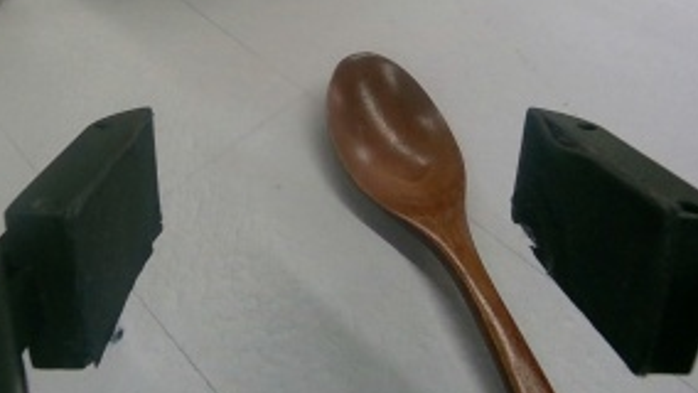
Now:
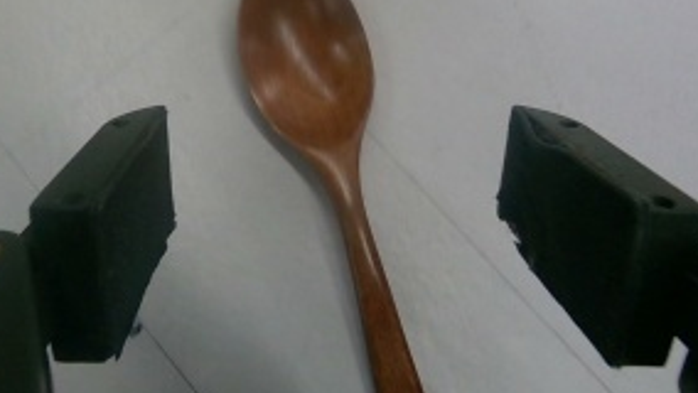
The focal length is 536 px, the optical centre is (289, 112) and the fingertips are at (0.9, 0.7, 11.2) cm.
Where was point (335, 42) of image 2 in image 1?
[420, 117]
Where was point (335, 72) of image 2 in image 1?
[424, 142]
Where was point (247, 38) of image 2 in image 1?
[337, 120]
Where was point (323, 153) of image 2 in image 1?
[425, 220]
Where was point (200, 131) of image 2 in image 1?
[294, 215]
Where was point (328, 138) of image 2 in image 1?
[428, 205]
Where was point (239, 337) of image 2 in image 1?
out of view
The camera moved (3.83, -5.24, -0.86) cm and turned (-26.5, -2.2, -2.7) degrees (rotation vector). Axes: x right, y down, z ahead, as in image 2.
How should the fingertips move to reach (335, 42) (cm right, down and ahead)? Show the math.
In image 1: (420, 117)
Lens distortion: small
Without the rotation = (420, 117) rotated by (26.5, 2.2, 2.7) degrees = (464, -142)
Parallax in y = -142 − 42 = -184 px
Pixels from centre = -142 − 112 = -254 px
Depth = (focal length × move down − pixels from centre × move ahead) ÷ parallax = (536 × (-5.24) − (-254) × (-0.86)) ÷ (-184) = (-2808.64 − 218.44) ÷ (-184) = -3027.08 ÷ (-184) = 16.5 cm
Right of the camera = (x − centre x) × depth ÷ focal length = (335 − 289) × 16.5 ÷ 536 = 1.4 cm
Down from the camera = (y − centre y) × depth ÷ focal length = (42 − 112) × 16.5 ÷ 536 = -2.2 cm
From the fingertips = (right, down, depth) − fingertips = (1.4, -2.2, 16.5) − (0.9, 0.7, 11.2) = (0.5, -2.9, 5.3) cm
Between the fingers? no
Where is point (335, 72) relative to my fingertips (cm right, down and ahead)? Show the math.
In image 1: (424, 142)
Lens distortion: small
Without the rotation = (424, 142) rotated by (26.5, 2.2, 2.7) degrees = (463, -112)
Parallax in y = -112 − 72 = -184 px
Pixels from centre = -112 − 112 = -224 px
Depth = (focal length × move down − pixels from centre × move ahead) ÷ parallax = (536 × (-5.24) − (-224) × (-0.86)) ÷ (-184) = (-2808.64 − 192.64) ÷ (-184) = -3001.28 ÷ (-184) = 16.3 cm
Right of the camera = (x − centre x) × depth ÷ focal length = (335 − 289) × 16.3 ÷ 536 = 1.4 cm
Down from the camera = (y − centre y) × depth ÷ focal length = (72 − 112) × 16.3 ÷ 536 = -1.2 cm
From the fingertips = (right, down, depth) − fingertips = (1.4, -1.2, 16.3) − (0.9, 0.7, 11.2) = (0.5, -1.9, 5.1) cm
Between the fingers? no
